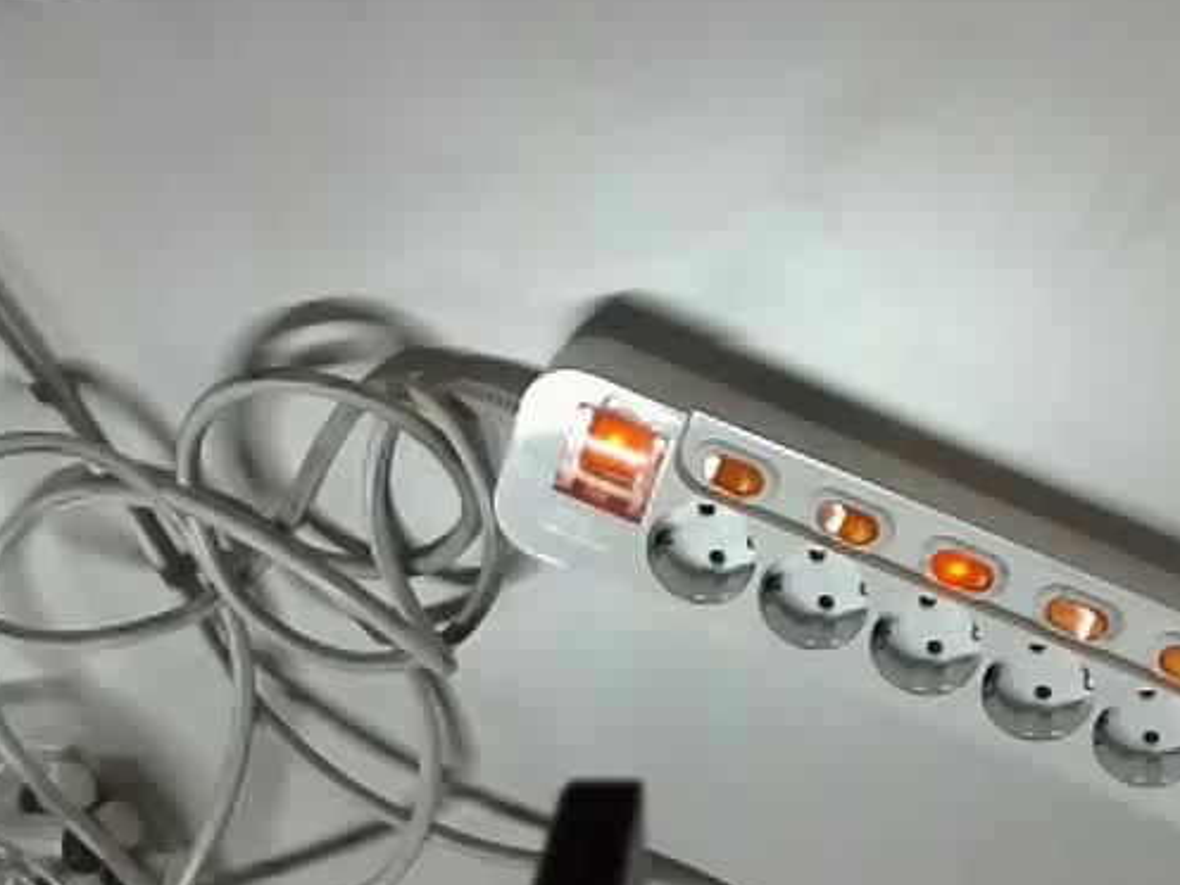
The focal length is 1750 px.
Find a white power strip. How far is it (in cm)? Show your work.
Position in the image: (929, 574)
Edges: (897, 705), (997, 469)
Span in the image = sqrt((997 - 897)^2 + (705 - 469)^2) = 256 px
Actual span: about 9.0 cm
Distance from the camera = focal length * actual span / span in the image = 1750 * 9.0 / 256 = 61.5 cm
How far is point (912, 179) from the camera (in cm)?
56.8
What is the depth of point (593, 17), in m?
0.561
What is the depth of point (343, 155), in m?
0.597
